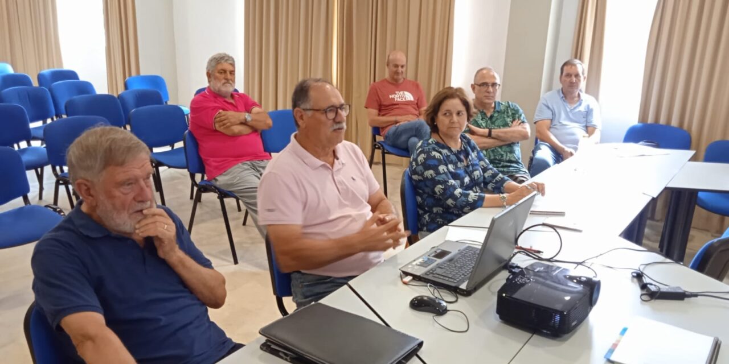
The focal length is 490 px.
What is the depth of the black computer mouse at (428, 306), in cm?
132.4
